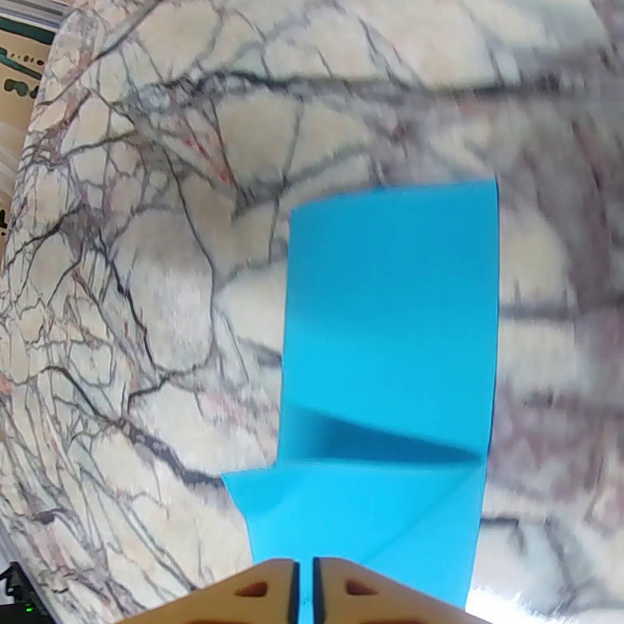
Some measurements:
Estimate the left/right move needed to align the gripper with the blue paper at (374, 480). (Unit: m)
Right: 0.023 m
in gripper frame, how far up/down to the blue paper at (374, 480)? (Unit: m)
Down: 0.067 m
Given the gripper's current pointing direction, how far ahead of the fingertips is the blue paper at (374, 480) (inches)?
3.6 in
